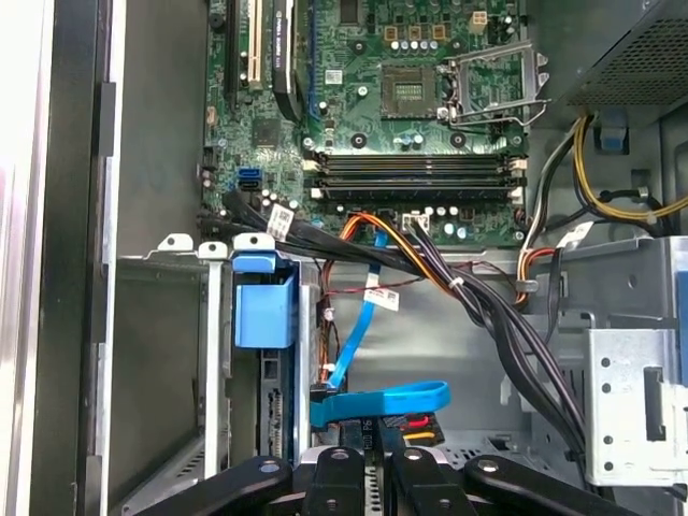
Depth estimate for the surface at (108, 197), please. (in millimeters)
Close to 177 millimeters.
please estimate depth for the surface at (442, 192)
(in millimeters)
I'd estimate 301 millimeters.
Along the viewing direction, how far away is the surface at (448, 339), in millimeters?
About 333 millimeters from the camera.
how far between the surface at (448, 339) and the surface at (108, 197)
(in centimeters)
They're about 25.4 centimeters apart.
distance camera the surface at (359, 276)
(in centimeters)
Somewhere near 32.5 centimeters.
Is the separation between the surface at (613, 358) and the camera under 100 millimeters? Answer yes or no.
No.
